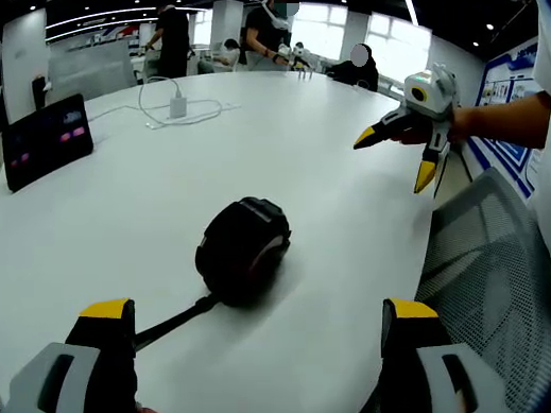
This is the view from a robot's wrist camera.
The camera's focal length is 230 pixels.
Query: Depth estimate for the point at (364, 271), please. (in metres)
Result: about 0.248 m
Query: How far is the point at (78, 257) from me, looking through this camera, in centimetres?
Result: about 18.9 cm
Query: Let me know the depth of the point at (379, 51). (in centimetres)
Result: about 399.3 cm
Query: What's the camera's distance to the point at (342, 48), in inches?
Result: about 173.2 in
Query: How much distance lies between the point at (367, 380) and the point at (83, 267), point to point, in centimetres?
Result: about 32.2 cm
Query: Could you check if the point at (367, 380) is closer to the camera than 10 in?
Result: yes
